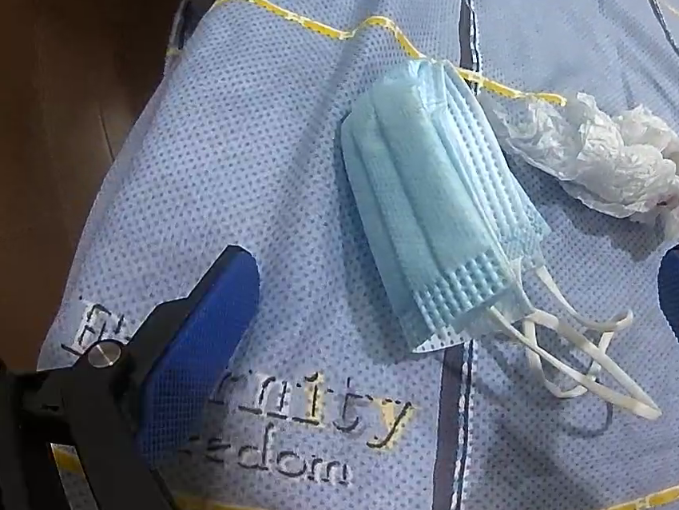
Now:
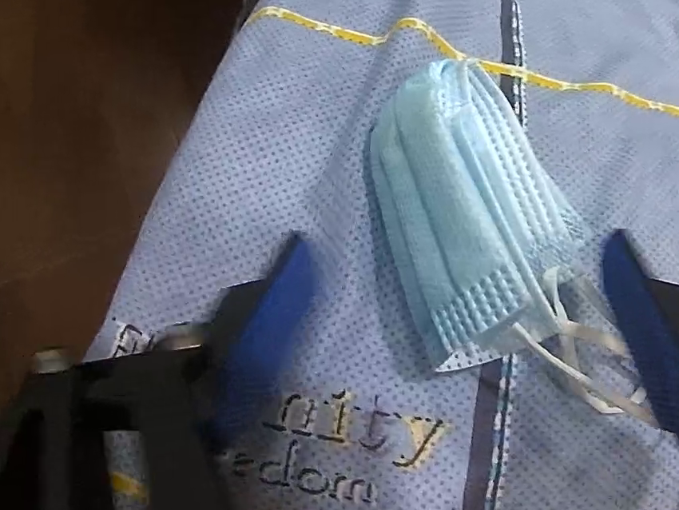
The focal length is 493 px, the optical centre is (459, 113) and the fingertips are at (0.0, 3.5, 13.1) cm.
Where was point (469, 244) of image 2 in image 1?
[454, 230]
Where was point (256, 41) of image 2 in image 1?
[227, 25]
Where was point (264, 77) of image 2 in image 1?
[235, 60]
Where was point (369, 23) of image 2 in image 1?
[336, 17]
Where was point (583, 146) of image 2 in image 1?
[535, 151]
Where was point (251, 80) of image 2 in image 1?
[222, 62]
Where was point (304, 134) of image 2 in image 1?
[274, 120]
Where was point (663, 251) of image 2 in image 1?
[605, 253]
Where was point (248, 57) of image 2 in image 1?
[218, 39]
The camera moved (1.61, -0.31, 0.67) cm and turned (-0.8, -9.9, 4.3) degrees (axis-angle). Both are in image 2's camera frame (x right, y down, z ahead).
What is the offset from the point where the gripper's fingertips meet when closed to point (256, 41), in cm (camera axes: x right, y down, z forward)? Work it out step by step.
In image 1: (227, 25)
Lens distortion: too large to triangulate
Depth by eye ~ 16.0 cm
Right of the camera ~ -7.1 cm
Down from the camera ~ -2.5 cm
Offset = (right, down, depth) - fingertips = (-7.1, -2.5, 16.0) - (0.0, 3.5, 13.1) = (-7.1, -6.0, 2.9) cm
Is that point where the fingertips would close? no
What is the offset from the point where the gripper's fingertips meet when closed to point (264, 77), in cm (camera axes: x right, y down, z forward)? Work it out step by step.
In image 1: (235, 60)
Lens distortion: too large to triangulate
Depth by eye ~ 15.1 cm
Right of the camera ~ -6.4 cm
Down from the camera ~ -1.2 cm
Offset = (right, down, depth) - fingertips = (-6.4, -1.2, 15.1) - (0.0, 3.5, 13.1) = (-6.4, -4.7, 2.0) cm
Is that point where the fingertips would close? no
